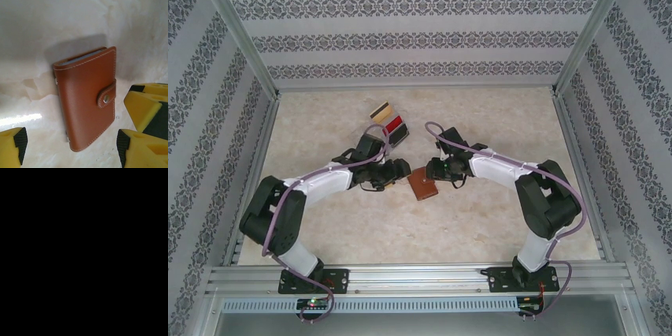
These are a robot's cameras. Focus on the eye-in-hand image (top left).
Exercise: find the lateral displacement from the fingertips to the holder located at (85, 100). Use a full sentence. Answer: Compared with the fingertips, the holder located at (85, 100) sits off to the side by 14 millimeters right.
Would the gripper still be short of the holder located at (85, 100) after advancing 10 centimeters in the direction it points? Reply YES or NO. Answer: NO
